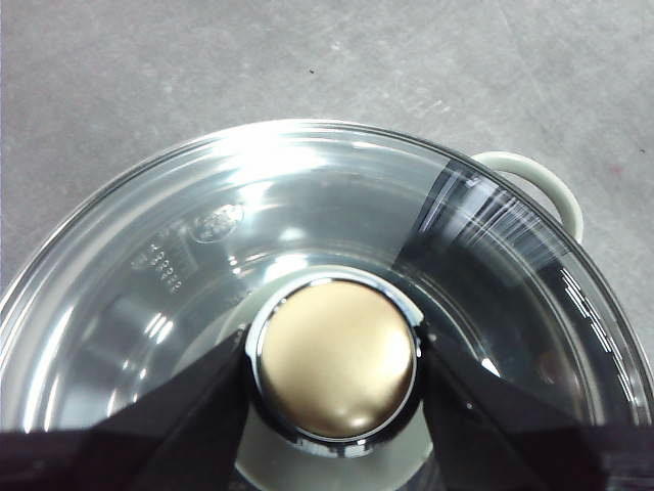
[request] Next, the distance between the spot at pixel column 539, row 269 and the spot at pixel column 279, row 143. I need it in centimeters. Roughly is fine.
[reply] 11 cm
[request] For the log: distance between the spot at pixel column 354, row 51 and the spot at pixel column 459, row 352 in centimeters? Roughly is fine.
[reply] 39 cm
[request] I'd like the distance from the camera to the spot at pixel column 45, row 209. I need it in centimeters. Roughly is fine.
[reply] 34 cm
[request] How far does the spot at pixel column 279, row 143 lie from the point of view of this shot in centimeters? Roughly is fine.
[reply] 18 cm
